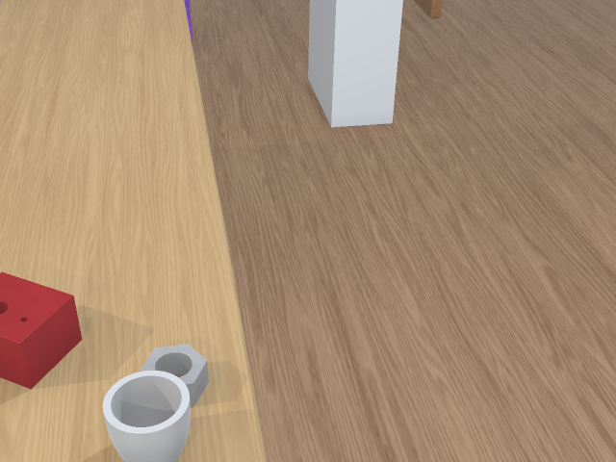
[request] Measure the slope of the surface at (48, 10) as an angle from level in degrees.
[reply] approximately 0°
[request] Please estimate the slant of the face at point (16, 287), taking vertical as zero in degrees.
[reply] approximately 90°
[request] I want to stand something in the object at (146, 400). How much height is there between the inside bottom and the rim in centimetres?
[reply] approximately 4cm
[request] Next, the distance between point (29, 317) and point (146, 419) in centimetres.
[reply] approximately 11cm
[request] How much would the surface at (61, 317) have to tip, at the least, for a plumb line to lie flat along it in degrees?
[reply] approximately 0°
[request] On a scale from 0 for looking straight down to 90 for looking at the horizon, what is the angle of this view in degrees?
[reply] approximately 56°
